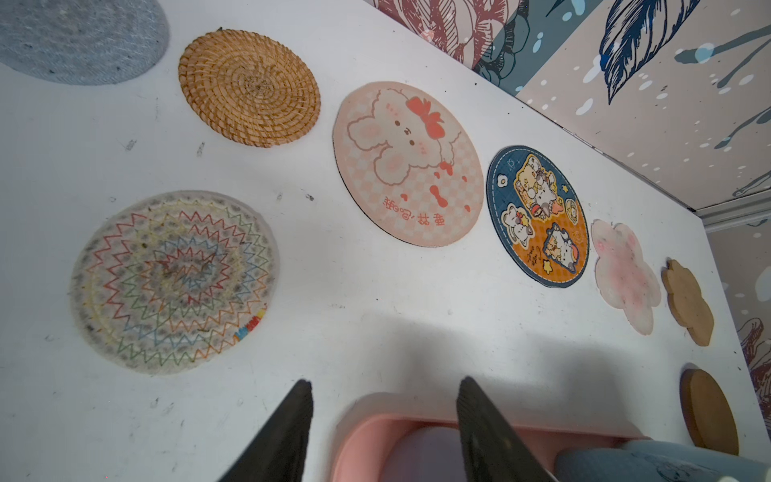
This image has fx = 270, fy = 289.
Q: Should the camera pan left to bring the cream coaster at (173, 281) to the centre of the shot?
A: yes
Q: Swinging the camera right or left would put the cream coaster at (173, 281) closer to the centre of view. Which is it?
A: left
